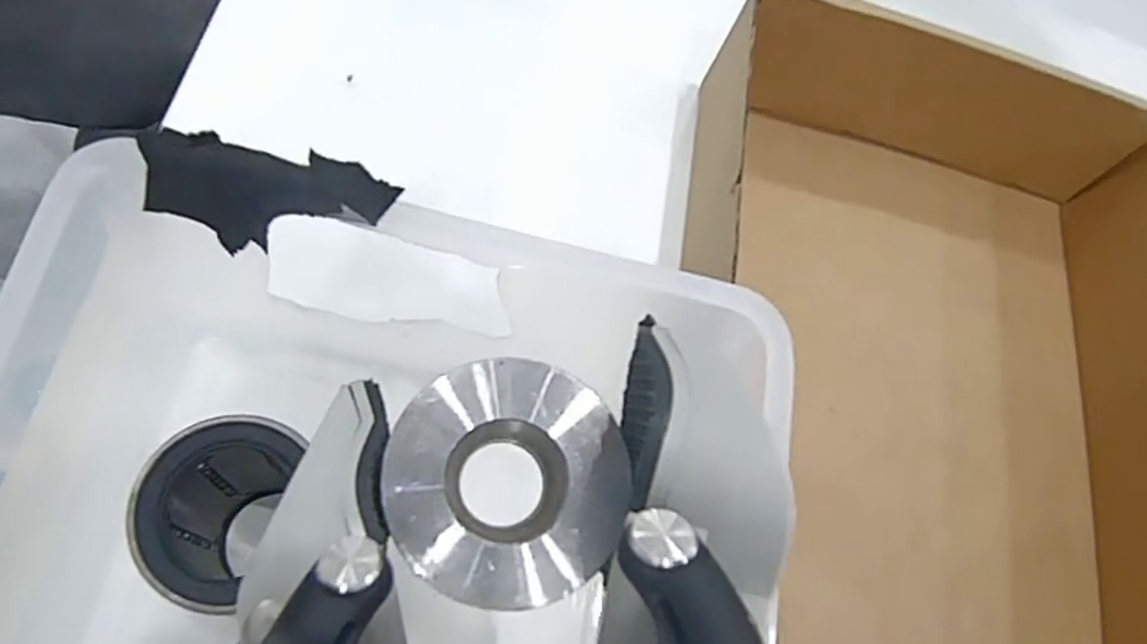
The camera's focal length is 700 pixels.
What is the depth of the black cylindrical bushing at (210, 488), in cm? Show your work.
Real span: about 4.9 cm
Edge pixels: (163, 593), (243, 416)
Span in pixels = sqrt((243 - 163)^2 + (593 - 416)^2) = 194 px
Depth = focal length * real span / span in pixels = 700 * 4.9 / 194 = 17.7 cm
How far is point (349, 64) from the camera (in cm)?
32.0
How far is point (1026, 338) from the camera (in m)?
0.327
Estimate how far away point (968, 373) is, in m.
0.315
